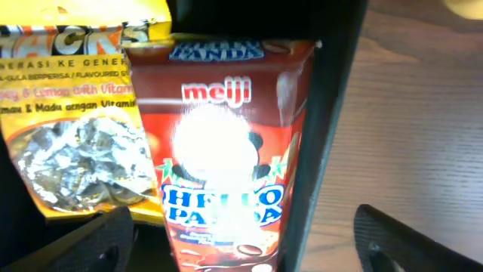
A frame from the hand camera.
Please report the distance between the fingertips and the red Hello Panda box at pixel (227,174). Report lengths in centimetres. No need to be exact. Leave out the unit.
2
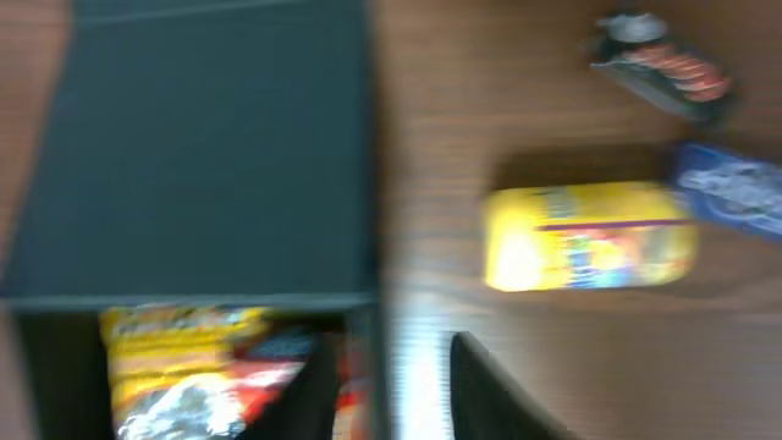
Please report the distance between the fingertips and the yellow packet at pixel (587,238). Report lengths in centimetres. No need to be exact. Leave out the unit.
14
